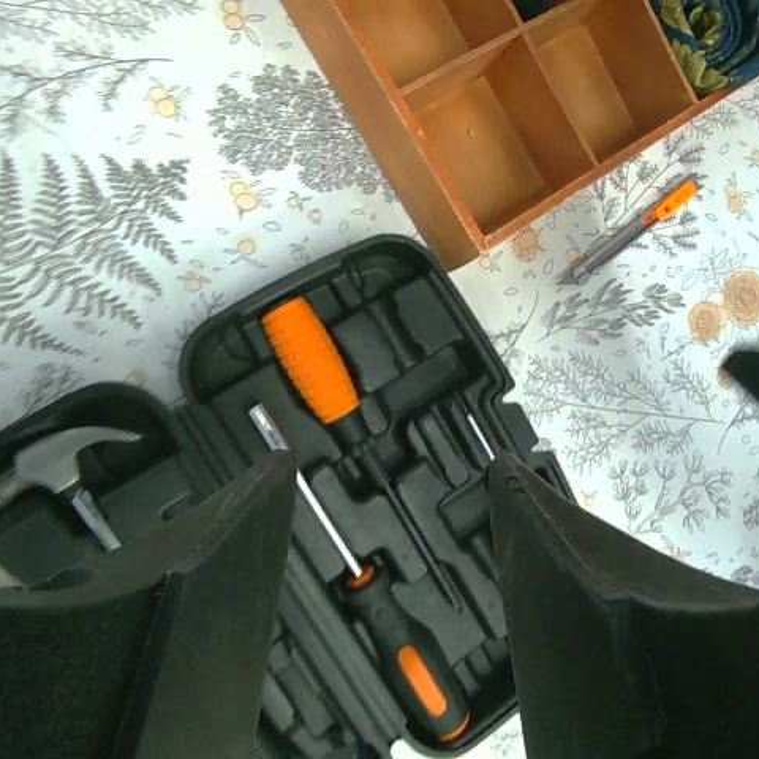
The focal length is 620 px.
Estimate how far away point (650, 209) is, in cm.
39.9
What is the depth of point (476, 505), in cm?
33.5
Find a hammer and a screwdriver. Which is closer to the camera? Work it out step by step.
Hammer: at (48, 462), depth: about 26.5 cm
Screwdriver: at (304, 348), depth: about 29.6 cm
Compare the depths: 26.5 < 29.6
Closer to the camera: hammer
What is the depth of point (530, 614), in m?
0.104
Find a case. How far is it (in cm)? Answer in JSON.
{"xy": [427, 370], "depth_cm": 33.7}
